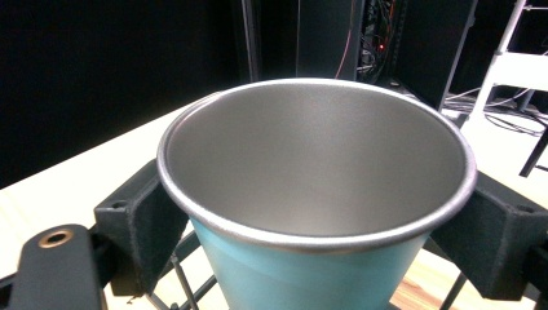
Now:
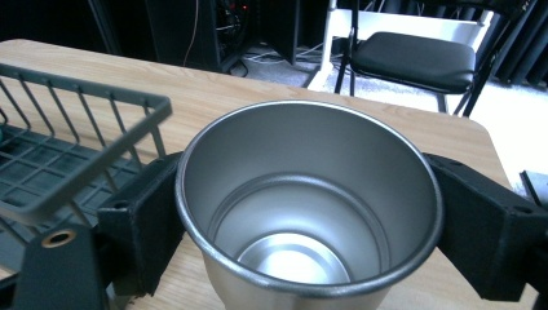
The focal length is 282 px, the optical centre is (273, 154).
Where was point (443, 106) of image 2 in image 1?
out of view
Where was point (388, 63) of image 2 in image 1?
out of view
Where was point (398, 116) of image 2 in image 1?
out of view
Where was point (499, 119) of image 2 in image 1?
out of view
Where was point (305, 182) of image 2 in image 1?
out of view
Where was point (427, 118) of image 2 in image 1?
out of view
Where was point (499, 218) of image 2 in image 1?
on the gripper
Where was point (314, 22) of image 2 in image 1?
[463, 65]
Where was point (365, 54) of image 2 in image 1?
out of view
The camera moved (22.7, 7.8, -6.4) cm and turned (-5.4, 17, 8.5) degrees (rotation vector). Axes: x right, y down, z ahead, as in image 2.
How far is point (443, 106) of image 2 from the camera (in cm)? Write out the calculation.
Match in image 1: out of view, so can't triangulate
Depth by eye: about 143.2 cm
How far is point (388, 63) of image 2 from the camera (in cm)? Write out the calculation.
Match in image 1: out of view, so can't triangulate
Depth by eye: about 86.8 cm
